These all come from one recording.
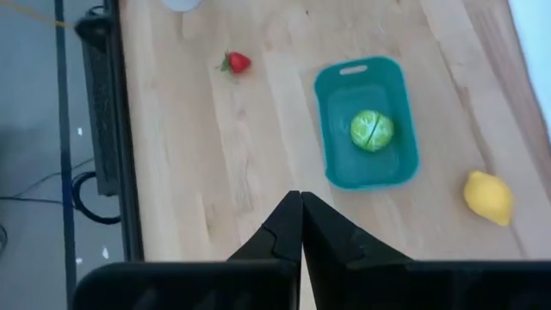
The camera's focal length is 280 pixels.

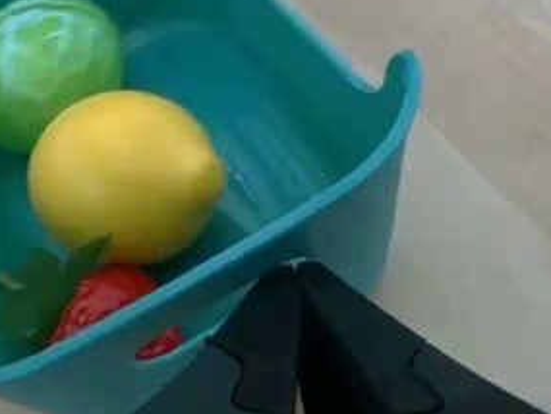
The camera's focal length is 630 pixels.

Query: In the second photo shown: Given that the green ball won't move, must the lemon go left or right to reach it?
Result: left
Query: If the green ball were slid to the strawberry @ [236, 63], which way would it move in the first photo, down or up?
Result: up
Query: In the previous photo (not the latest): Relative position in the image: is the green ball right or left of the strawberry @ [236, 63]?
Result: right
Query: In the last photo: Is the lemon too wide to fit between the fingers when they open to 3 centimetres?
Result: Yes.
